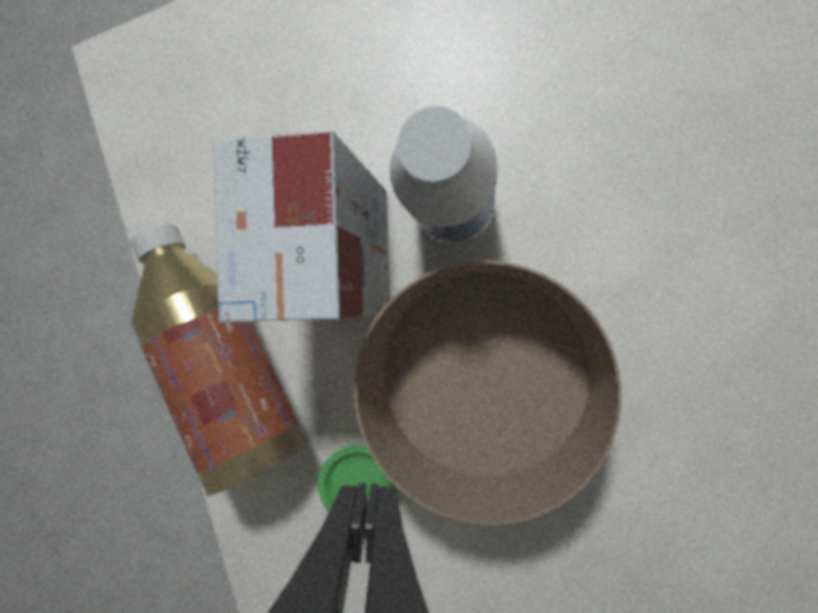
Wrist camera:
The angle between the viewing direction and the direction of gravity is 9°.
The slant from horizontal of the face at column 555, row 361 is 0°.
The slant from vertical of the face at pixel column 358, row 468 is 90°.
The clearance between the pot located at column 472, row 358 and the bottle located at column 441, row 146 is 0.018 metres.
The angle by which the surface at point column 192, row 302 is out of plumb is 53°.
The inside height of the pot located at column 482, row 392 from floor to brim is 0.066 metres.
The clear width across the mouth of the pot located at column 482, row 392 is 0.132 metres.
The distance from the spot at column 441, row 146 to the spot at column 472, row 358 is 0.159 metres.
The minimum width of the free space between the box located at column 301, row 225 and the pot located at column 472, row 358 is 0.004 metres.
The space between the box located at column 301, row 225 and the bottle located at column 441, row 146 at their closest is 0.018 metres.
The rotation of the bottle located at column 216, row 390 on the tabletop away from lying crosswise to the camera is 64°.
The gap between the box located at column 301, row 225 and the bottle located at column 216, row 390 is 0.029 metres.
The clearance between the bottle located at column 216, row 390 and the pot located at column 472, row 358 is 0.050 metres.
